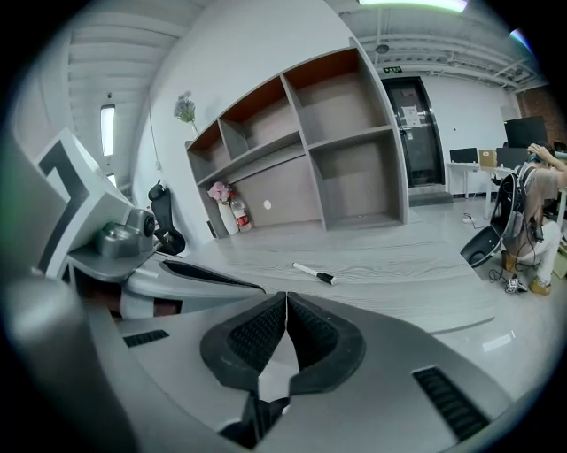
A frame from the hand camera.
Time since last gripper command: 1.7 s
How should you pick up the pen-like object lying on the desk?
Close your jaws gently across the middle of its barrel, keeping clear of the desk surface as you lift.
What's the z-distance of the marker at <314, 273> from the camera, in cm?
The marker at <314, 273> has a depth from the camera of 25.7 centimetres.
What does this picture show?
It shows a fisheye view of your gripper over a light desk with a shelf unit, in a white-walled room where a person sits off to the right.
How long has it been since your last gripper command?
1.7 seconds
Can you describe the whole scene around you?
Your black-tipped gripper is pointed at a pale wood-grain desk with a marker on it and an open, mostly empty shelf unit along the back. Flowers stand by the left end of the shelves, and part of another robot arm is at the left. On the right, a person sits near a table with monitors, with a dark door further back.
